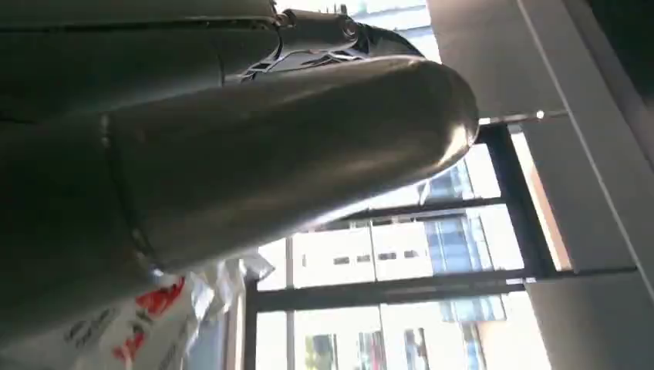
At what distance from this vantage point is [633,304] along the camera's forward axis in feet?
4.922

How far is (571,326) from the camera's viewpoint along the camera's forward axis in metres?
1.522

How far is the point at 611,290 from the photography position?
1.539m

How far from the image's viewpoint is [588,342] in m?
1.486
